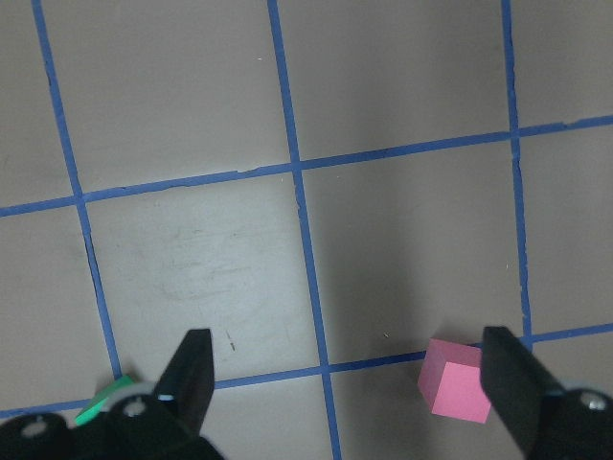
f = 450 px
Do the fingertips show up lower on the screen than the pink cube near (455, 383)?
No.
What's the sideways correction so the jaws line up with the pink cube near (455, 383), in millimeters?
Probably 129 millimeters to the right.
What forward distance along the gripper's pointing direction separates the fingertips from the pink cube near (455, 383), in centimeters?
Roughly 27.7 centimeters ahead of the tips.
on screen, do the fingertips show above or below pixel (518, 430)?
In the picture, the fingertips are above pixel (518, 430).
